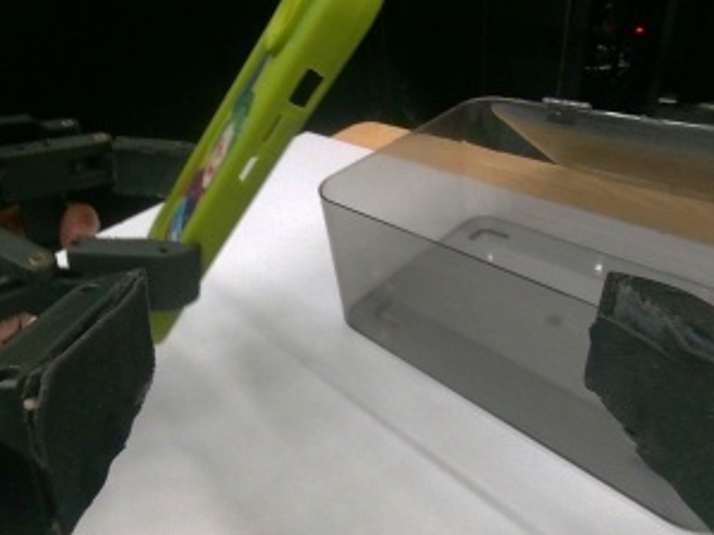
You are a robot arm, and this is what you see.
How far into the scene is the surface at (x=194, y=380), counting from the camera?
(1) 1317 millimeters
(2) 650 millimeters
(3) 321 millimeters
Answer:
(3) 321 millimeters
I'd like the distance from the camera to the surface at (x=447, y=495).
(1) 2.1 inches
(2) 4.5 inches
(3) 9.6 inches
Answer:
(3) 9.6 inches
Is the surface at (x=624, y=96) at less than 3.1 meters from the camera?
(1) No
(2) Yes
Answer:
(2) Yes
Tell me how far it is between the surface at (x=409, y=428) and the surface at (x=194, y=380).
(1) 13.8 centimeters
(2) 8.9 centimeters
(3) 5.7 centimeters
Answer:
(1) 13.8 centimeters
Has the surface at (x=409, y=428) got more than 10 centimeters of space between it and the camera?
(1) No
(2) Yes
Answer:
(2) Yes
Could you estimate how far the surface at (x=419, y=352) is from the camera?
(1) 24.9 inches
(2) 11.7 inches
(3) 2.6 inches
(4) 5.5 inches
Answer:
(2) 11.7 inches
